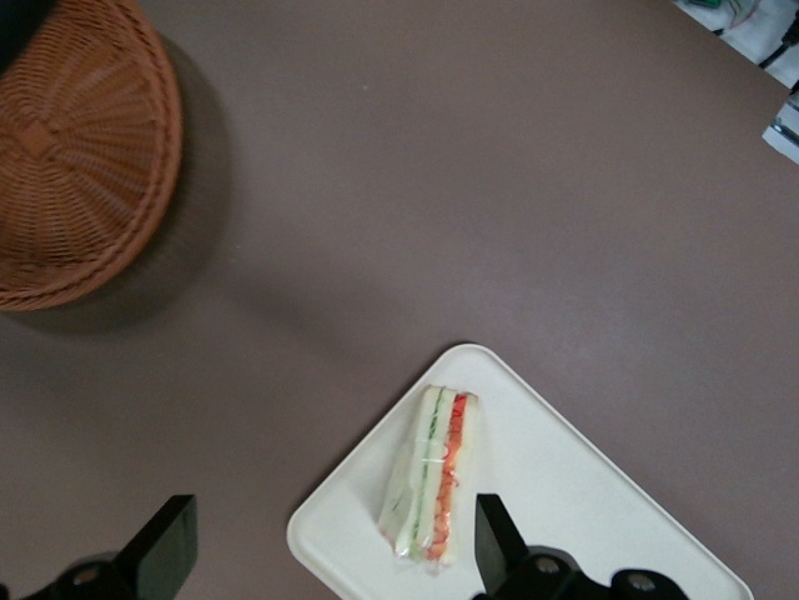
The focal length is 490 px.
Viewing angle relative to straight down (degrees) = 3
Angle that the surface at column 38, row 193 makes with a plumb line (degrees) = 85
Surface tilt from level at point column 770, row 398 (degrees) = 0
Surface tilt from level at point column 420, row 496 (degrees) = 43
